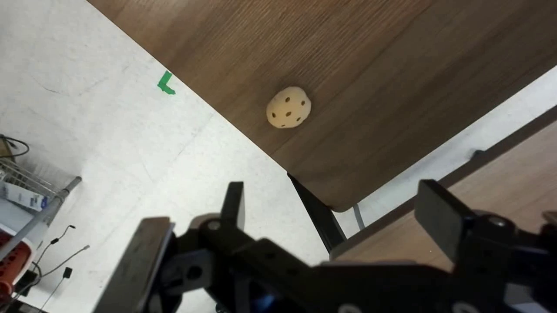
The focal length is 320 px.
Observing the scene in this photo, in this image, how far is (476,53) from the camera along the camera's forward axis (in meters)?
0.356

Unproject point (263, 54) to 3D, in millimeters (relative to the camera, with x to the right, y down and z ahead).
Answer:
(-18, -120, 370)

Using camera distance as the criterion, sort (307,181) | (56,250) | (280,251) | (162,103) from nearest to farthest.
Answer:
(280,251)
(307,181)
(162,103)
(56,250)

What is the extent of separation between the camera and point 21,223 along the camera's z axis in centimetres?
115.9

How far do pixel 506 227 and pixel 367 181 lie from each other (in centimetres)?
33.8

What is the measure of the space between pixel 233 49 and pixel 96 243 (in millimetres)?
1453

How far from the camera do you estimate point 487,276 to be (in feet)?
0.267

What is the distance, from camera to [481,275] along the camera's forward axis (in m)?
0.082

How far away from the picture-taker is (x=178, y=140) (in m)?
1.187

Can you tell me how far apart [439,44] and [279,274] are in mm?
361

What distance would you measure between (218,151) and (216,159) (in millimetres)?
34

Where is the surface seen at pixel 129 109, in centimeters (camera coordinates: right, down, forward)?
(-52.9, -17.0, 113.7)

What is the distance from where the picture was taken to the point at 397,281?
8.8 centimetres

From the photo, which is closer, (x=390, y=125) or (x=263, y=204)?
(x=390, y=125)

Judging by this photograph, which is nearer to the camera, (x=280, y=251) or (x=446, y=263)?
(x=280, y=251)

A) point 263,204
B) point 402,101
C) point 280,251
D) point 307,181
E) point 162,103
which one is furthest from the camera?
point 263,204

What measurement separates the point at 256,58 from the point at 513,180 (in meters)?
0.282

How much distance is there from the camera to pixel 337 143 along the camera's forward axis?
421 mm

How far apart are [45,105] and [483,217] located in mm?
1390

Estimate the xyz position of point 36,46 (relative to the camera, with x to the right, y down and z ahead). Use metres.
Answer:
(-0.789, -0.364, 1.042)

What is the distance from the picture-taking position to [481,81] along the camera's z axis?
37.1 cm

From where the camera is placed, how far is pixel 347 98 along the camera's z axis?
1.280 ft

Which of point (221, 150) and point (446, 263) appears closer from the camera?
point (446, 263)
